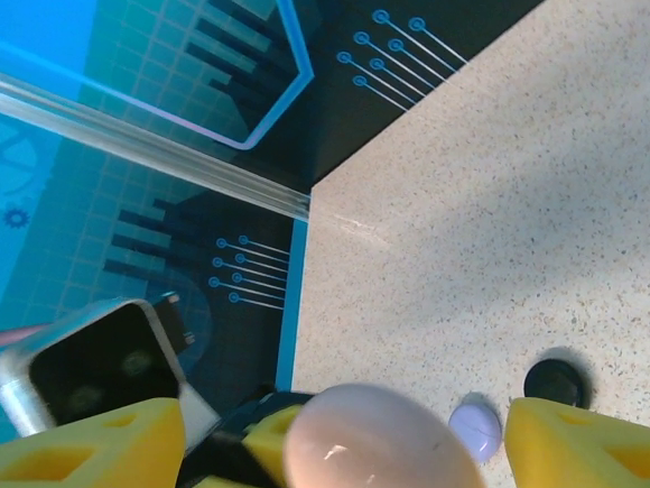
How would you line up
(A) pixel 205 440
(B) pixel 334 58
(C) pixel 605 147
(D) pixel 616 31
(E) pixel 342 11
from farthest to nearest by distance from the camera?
(B) pixel 334 58 → (E) pixel 342 11 → (D) pixel 616 31 → (C) pixel 605 147 → (A) pixel 205 440

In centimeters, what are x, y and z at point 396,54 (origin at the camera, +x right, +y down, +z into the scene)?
(9.0, -23.8, 55.5)

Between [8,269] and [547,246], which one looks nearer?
[547,246]

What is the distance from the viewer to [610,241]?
1.086 feet

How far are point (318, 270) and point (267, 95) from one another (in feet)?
0.92

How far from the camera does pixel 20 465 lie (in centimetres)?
6.8

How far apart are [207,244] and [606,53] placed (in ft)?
2.04

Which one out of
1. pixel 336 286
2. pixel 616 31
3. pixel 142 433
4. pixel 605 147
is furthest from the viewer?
pixel 336 286

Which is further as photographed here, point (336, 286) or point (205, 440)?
point (336, 286)

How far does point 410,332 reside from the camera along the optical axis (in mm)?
491

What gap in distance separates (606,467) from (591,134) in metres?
0.39

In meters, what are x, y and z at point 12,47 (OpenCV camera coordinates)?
(-0.423, -0.266, 0.611)

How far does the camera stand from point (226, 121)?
0.70 meters

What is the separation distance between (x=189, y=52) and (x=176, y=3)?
69mm

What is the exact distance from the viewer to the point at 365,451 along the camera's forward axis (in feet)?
0.29

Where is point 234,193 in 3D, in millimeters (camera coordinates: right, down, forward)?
(-167, -93, 821)

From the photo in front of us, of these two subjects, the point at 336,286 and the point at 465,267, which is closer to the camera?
the point at 465,267

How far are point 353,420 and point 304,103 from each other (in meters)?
0.61

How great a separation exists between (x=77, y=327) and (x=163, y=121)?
2.136 ft

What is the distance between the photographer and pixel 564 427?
0.07 metres

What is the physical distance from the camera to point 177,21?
1.799 feet

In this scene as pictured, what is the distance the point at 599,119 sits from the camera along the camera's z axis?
37.1 centimetres

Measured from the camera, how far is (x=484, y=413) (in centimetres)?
36.3
